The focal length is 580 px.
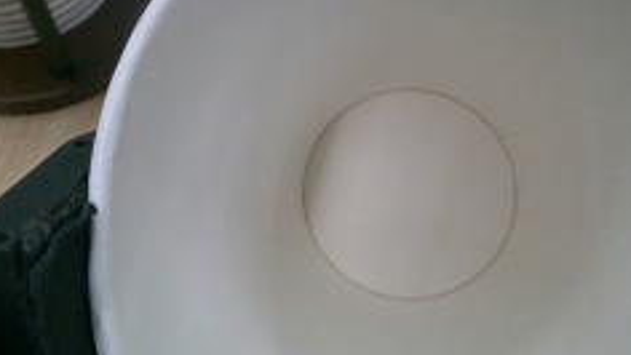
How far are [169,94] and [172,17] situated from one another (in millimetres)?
11

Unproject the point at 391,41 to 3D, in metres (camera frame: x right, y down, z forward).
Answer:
(0.015, -0.027, 0.112)

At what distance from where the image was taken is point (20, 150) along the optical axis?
0.658 feet

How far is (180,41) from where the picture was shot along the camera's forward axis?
0.08 metres

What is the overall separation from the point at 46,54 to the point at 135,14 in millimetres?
38

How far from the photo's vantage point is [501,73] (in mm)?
109

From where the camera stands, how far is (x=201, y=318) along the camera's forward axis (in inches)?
3.58

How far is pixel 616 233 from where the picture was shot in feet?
0.30

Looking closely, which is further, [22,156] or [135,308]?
[22,156]

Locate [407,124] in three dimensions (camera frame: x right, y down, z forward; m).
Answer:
(0.022, -0.013, 0.138)

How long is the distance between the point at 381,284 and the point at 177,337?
0.07 m

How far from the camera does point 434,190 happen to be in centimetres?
13.8

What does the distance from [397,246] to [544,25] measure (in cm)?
6.6

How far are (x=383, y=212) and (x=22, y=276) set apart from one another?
0.09 meters

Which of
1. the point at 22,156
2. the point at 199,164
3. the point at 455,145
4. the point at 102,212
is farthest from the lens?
the point at 22,156

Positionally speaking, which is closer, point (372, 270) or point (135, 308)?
point (135, 308)

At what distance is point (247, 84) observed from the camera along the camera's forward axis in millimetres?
99

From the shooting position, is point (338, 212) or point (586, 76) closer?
point (586, 76)

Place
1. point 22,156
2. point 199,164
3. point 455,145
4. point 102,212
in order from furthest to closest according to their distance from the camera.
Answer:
1. point 22,156
2. point 455,145
3. point 199,164
4. point 102,212

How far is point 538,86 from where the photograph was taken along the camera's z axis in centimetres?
10.3

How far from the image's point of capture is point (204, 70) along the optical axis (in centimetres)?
8.8

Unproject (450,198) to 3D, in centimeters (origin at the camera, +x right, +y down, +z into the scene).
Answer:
(3.2, 0.5, 13.7)

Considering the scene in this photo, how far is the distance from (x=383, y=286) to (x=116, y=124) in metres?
0.08
